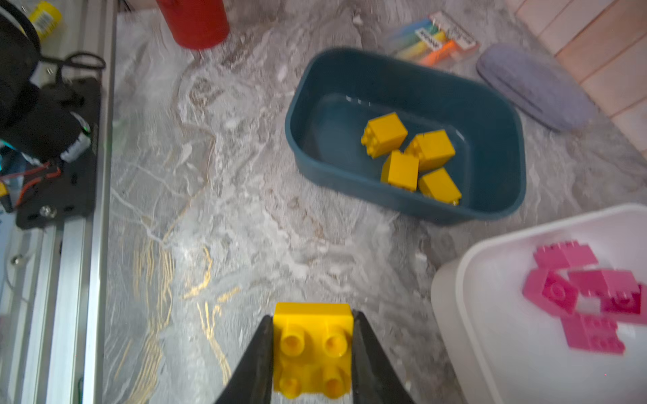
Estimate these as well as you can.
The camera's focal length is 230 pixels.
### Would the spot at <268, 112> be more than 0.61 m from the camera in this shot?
No.

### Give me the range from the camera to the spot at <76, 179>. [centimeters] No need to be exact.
26 cm.

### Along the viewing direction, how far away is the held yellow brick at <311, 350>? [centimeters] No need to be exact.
8 cm.

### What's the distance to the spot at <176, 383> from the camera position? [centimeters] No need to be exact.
20 cm.

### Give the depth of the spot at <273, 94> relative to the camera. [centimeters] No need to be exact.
33 cm.

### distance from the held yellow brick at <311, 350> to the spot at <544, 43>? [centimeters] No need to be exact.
65 cm.

